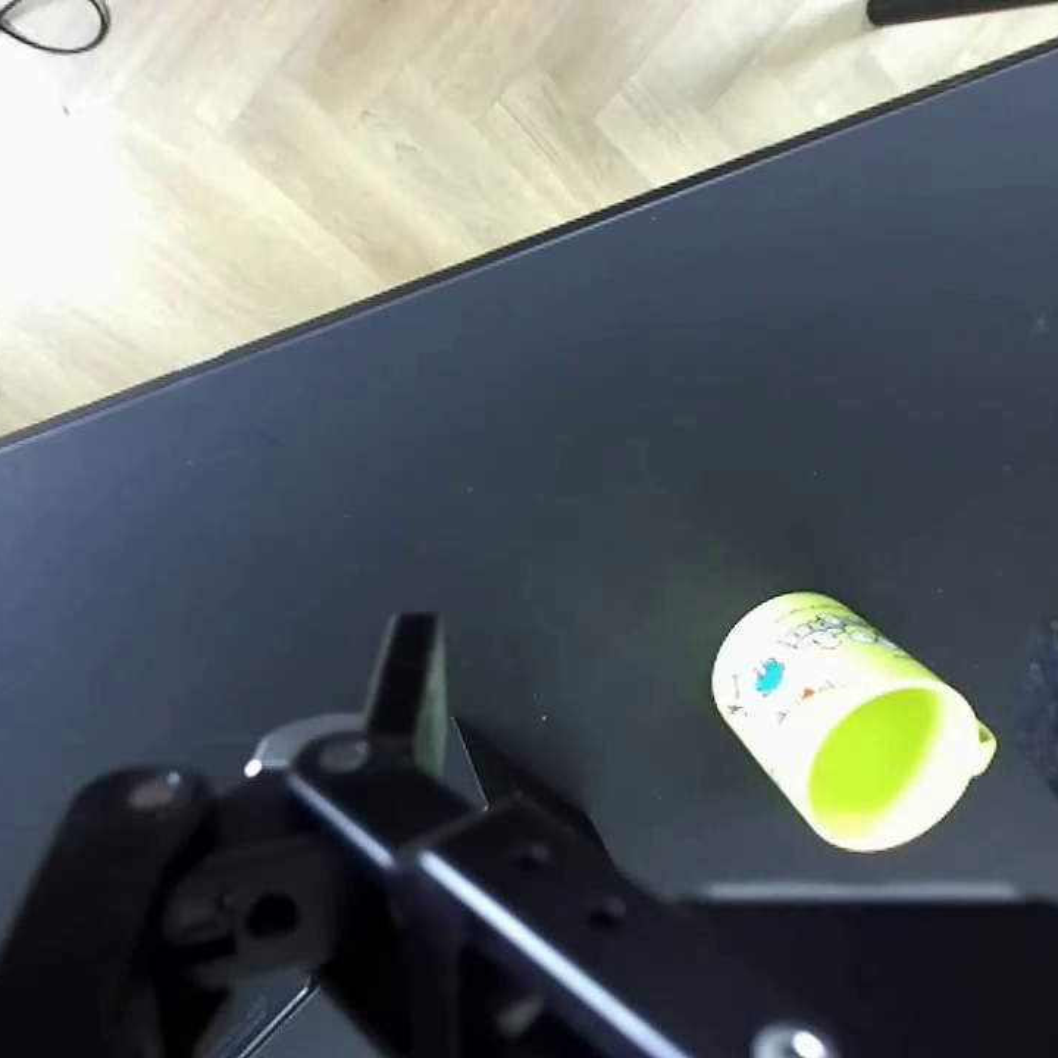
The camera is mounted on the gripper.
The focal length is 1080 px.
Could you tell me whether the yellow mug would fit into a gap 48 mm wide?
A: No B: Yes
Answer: A
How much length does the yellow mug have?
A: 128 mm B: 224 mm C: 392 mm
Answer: A
